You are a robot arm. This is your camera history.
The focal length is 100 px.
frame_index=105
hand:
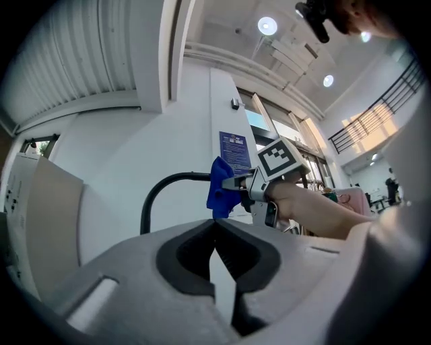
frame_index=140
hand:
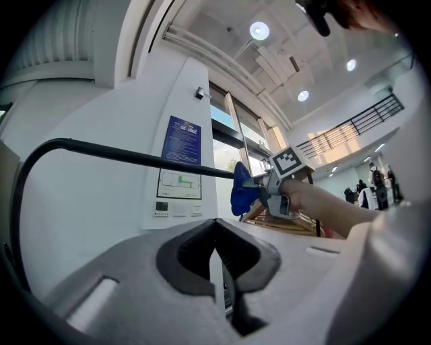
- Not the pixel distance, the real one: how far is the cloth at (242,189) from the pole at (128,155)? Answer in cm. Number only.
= 29.8
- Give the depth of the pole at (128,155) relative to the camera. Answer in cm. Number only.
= 16.6
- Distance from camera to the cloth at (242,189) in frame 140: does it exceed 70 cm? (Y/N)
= N
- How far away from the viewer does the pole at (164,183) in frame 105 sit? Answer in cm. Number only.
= 24.8
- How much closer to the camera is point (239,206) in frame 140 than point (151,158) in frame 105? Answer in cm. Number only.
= 41.6
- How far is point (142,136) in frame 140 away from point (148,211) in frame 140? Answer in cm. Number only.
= 49.5
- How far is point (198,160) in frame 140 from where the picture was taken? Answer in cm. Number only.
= 78.3
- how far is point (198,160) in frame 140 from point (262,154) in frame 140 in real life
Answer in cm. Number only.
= 205.6
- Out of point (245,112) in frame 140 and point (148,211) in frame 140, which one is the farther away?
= point (245,112) in frame 140
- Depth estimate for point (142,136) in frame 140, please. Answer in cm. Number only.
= 59.0
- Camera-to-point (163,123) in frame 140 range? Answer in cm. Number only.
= 70.0
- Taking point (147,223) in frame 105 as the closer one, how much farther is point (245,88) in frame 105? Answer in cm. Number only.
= 234.1
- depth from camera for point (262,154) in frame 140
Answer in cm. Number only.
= 235.7
